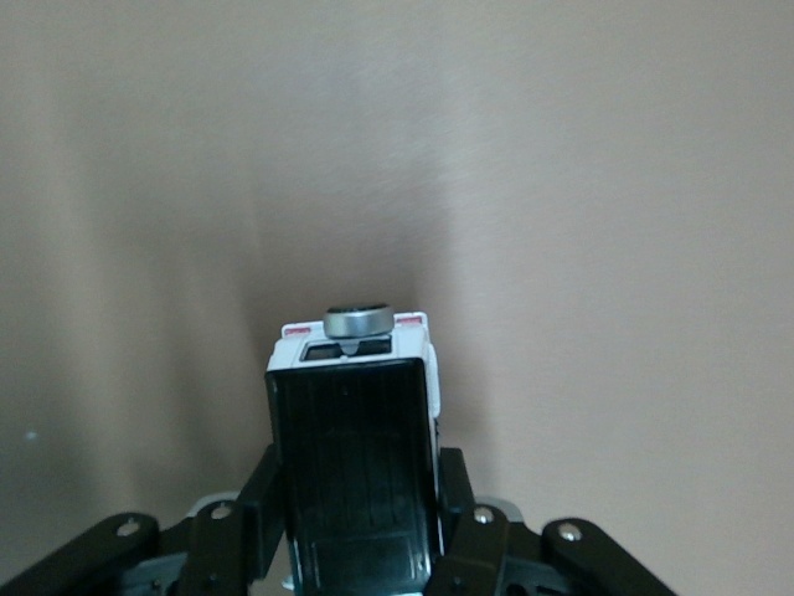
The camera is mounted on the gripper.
the round silver knob near 356,319 camera range: 0.139 metres
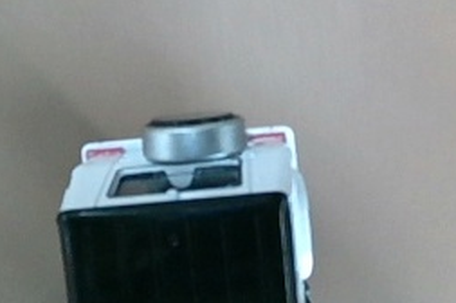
the round silver knob near 206,136 camera range: 0.144 metres
